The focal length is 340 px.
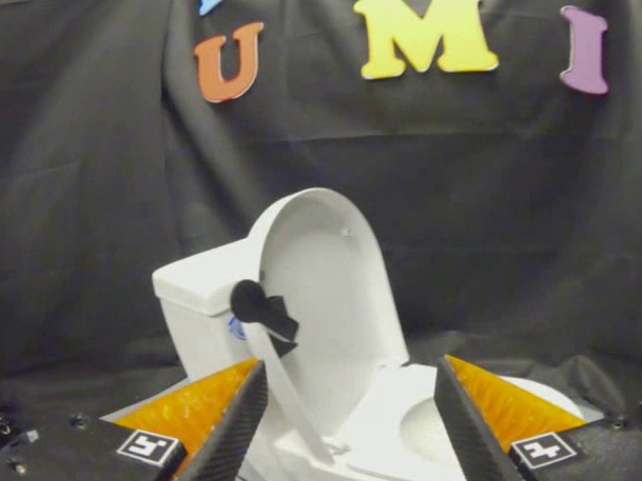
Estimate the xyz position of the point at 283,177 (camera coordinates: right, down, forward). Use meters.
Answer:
(-0.140, -0.259, 1.202)

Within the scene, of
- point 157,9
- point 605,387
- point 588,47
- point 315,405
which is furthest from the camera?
point 157,9

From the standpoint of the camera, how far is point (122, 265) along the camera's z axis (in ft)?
4.004

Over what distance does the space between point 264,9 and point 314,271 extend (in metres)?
1.147

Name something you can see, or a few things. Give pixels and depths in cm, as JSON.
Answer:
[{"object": "toilet", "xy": [371, 448], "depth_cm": 39.4}]

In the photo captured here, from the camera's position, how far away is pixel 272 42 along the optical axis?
3.324 ft

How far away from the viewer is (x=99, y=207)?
1108 millimetres

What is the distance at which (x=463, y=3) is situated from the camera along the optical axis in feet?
2.197

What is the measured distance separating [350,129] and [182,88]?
0.760 m

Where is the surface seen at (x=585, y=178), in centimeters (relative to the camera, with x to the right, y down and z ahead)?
(74.5, -20.2, 73.2)

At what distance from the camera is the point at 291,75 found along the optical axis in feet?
3.395

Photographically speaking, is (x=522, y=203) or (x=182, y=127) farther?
(x=182, y=127)

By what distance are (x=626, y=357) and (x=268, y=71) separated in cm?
175.7

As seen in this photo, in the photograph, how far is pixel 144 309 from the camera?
1301mm

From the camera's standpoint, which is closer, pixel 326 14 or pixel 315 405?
pixel 315 405

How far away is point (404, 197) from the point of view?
3.383 ft

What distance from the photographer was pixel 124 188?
1200 millimetres

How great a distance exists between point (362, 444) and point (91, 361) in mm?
1209
